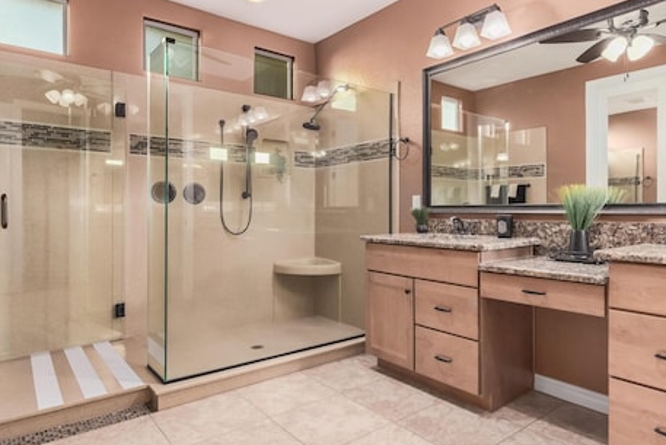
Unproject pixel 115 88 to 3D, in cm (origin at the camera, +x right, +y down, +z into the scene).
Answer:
(-161, -102, 339)

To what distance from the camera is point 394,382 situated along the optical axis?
2.68 metres

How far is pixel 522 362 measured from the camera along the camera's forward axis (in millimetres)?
2395

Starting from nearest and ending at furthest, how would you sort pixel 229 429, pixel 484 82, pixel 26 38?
pixel 229 429
pixel 484 82
pixel 26 38

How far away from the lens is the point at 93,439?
2.20 metres

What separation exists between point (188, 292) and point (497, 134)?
7.92 ft

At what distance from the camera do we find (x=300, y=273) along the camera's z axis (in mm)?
3811

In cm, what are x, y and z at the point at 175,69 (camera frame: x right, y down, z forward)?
(-105, -105, 302)

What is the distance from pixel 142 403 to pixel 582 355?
8.09 feet

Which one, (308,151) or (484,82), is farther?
(308,151)

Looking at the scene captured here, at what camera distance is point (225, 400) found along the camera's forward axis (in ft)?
8.40

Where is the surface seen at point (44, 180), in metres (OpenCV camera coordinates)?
(-1.99, -0.30, 3.25)

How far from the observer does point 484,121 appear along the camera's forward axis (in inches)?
106

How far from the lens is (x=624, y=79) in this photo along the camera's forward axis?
1.99 metres

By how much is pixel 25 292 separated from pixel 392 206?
2.64 meters

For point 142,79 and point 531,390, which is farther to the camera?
point 142,79

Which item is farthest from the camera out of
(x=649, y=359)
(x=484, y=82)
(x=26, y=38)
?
(x=26, y=38)

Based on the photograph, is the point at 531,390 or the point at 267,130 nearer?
the point at 531,390

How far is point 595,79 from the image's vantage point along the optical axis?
212 centimetres

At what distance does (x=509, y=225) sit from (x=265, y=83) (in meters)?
2.55

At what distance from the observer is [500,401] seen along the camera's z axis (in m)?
2.27

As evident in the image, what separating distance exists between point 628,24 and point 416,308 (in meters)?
1.89

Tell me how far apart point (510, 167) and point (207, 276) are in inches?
93.4
